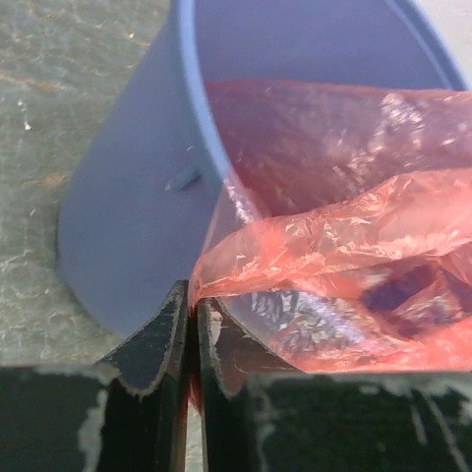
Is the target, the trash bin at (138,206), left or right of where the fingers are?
left
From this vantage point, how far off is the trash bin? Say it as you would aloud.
two hundred fifteen millimetres
